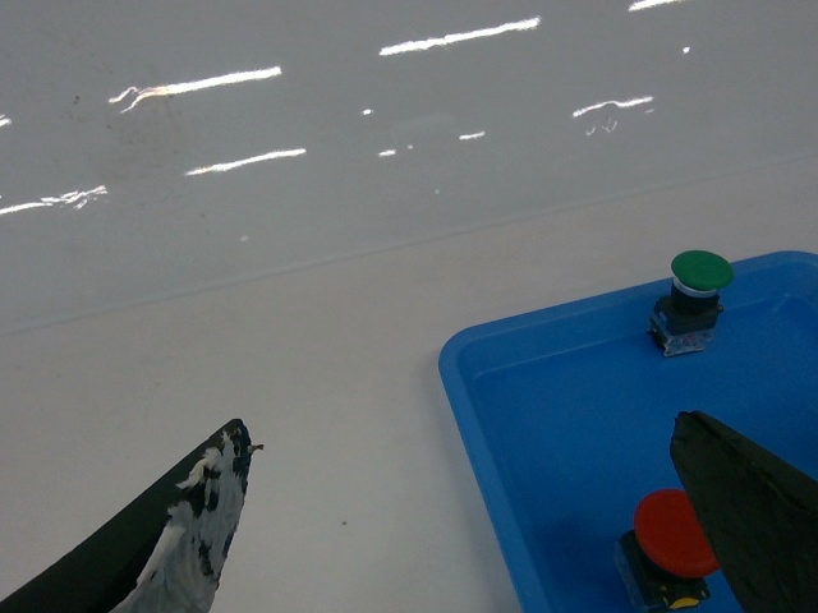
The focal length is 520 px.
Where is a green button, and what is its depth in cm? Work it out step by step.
Pixel: (703, 271)
Edge pixels: (672, 270), (733, 270)
Apparent span = 733 − 672 = 61 px
Actual span ≈ 3.8 cm
Distance from the camera = focal length × actual span / apparent span = 520 × 3.8 / 61 = 32.4 cm
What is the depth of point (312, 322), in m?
0.458
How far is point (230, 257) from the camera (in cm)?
51.2
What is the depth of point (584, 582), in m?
0.277
